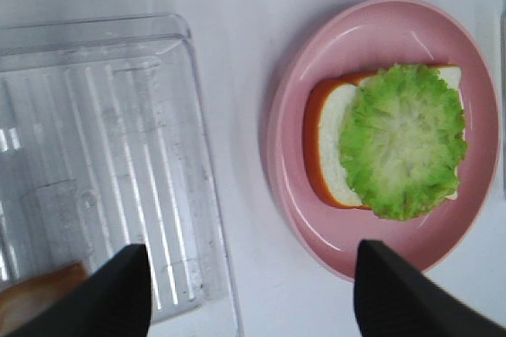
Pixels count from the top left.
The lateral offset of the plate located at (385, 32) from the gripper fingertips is 10.4 cm right.
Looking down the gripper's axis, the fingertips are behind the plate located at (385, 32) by 24.1 cm.
